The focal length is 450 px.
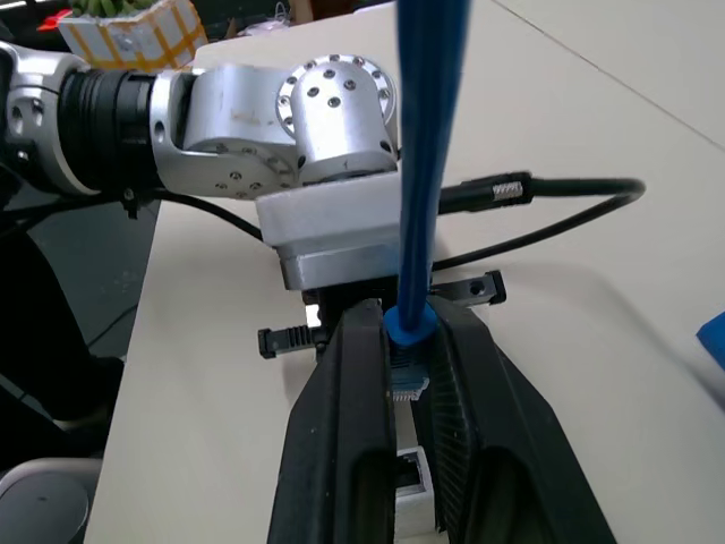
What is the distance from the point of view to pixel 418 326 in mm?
83

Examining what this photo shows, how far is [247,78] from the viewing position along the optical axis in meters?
0.201

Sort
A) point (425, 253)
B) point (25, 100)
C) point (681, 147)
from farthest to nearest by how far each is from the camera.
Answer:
point (681, 147)
point (25, 100)
point (425, 253)

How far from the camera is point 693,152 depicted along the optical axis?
11.25 inches

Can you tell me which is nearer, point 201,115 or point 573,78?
point 201,115

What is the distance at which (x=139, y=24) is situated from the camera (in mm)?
1218

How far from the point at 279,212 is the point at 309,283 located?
0.080 ft

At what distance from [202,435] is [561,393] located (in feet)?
0.530

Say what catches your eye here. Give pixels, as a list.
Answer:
- long bright-blue cable (421, 171)

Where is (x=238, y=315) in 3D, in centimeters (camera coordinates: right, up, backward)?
(-6.6, -2.3, -24.8)

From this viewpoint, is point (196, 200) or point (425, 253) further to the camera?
point (196, 200)

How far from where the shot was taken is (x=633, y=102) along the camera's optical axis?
1.103 feet

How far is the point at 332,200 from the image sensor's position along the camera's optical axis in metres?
0.136

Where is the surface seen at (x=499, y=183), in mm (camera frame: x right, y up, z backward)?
(50, 32, -157)

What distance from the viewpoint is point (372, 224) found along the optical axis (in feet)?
0.440

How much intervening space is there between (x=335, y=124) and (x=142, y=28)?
135.4cm

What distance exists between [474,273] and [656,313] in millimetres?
87

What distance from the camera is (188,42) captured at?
1.380 metres
